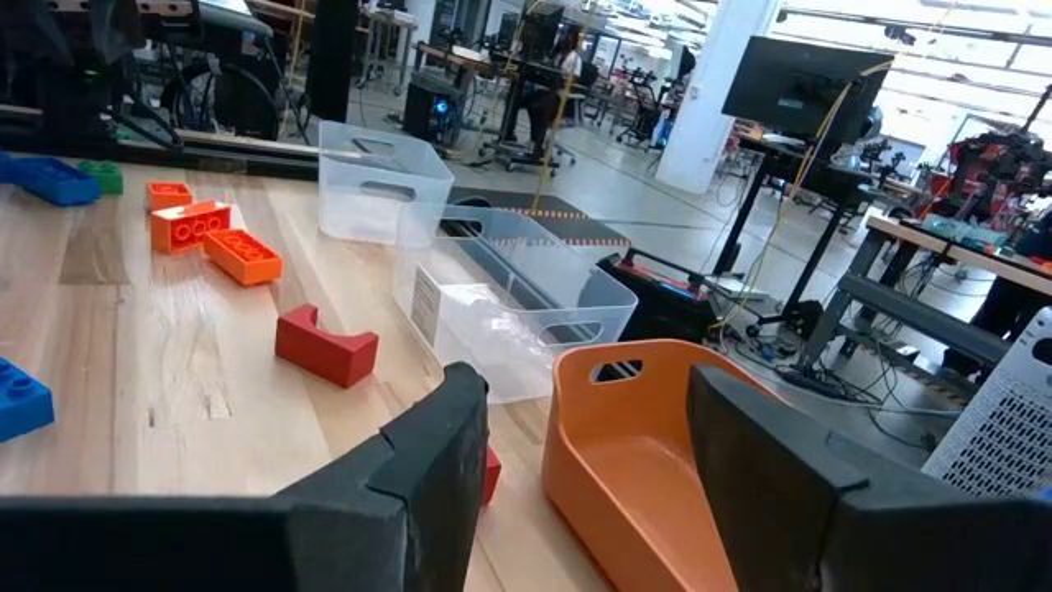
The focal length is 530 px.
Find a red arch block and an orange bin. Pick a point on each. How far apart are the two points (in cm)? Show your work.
Red arch block: at (337, 356), depth ≈ 34.4 cm
Orange bin: at (663, 523), depth ≈ 31.6 cm
Offset in the image plane ≈ 22.6 cm
Depth offset = 34.4 - 31.6 = 2.8 cm
Straight-line distance = sqrt(offset in the image plane^2 + depth offset^2) = sqrt(22.6^2 + 2.8^2) = 22.8 cm
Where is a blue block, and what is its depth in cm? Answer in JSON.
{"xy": [41, 175], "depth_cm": 45.7}
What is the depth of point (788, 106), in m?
2.940
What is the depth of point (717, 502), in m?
0.091
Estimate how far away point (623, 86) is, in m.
5.645
